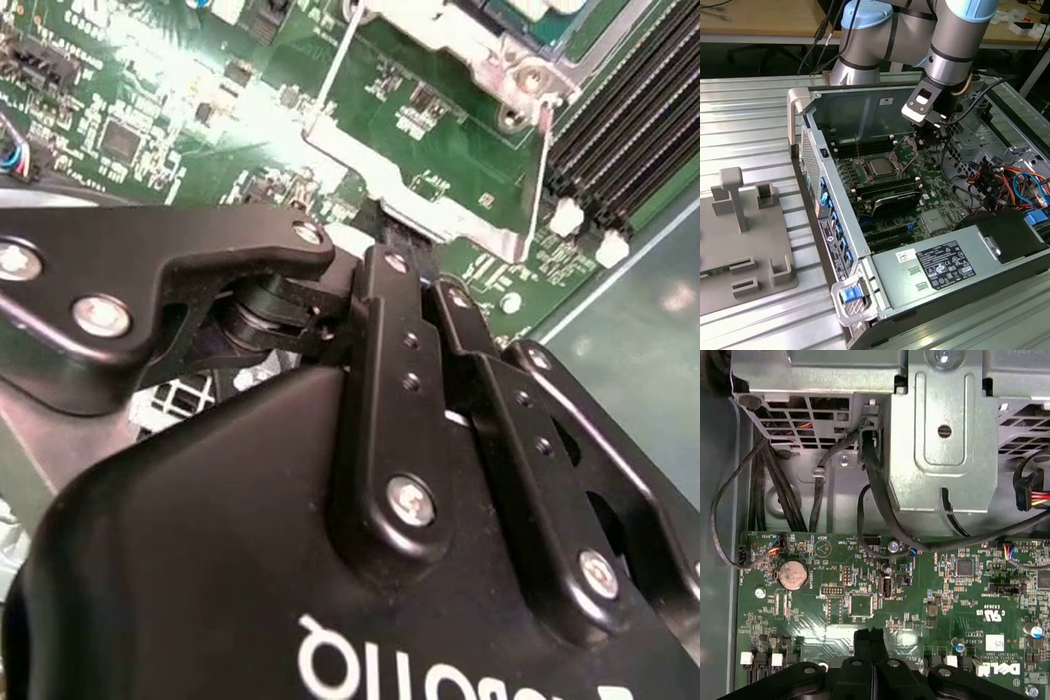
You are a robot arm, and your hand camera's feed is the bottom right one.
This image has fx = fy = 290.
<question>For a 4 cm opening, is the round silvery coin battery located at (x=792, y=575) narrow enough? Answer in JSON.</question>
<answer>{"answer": true}</answer>
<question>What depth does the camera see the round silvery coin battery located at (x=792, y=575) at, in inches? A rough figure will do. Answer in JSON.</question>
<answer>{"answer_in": 8}</answer>
